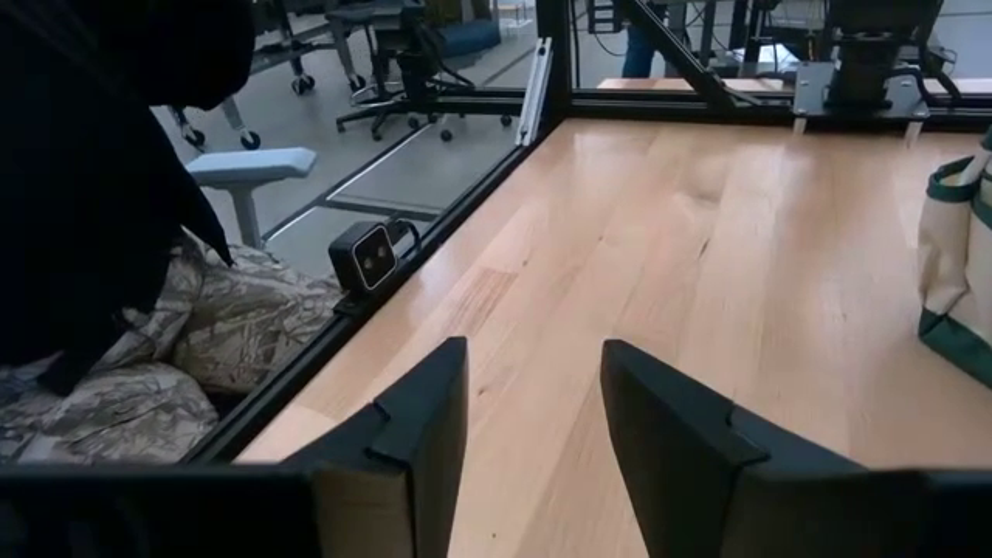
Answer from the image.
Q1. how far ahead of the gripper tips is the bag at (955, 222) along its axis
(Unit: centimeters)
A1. about 17 cm

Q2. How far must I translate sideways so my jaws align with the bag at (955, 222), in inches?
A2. 10 in right

